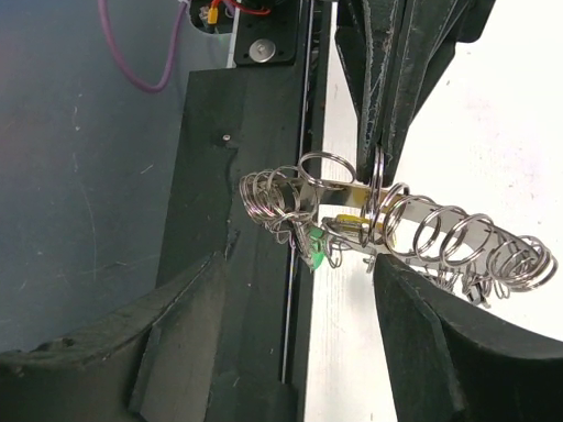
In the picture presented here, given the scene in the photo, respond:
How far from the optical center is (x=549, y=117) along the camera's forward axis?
1.248ft

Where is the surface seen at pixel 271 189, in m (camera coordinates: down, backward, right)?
(-0.009, -0.181, -0.004)

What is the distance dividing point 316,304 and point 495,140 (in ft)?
0.735

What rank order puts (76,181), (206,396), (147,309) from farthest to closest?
(76,181) → (206,396) → (147,309)

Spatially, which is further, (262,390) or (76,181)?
(76,181)

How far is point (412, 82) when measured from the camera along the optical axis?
132 millimetres

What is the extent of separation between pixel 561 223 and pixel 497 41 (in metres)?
0.191

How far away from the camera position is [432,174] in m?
0.394

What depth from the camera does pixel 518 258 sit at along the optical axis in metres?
0.164

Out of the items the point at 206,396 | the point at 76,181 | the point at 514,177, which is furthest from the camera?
the point at 76,181

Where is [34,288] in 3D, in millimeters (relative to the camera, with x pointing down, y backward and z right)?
(82, -470, -260)

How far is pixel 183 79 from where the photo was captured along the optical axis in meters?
0.499

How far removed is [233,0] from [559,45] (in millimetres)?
337

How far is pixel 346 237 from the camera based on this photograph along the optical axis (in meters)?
0.167

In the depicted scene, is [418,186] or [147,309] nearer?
[147,309]

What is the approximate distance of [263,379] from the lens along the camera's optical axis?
383 millimetres

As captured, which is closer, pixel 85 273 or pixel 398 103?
pixel 398 103

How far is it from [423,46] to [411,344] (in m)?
0.087

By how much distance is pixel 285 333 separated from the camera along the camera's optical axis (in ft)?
1.281

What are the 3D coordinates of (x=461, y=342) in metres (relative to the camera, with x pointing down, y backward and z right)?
(0.022, -0.071, 0.030)

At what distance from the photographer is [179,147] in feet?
1.547

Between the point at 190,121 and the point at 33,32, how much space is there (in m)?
0.288

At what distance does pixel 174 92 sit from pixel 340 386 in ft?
1.165
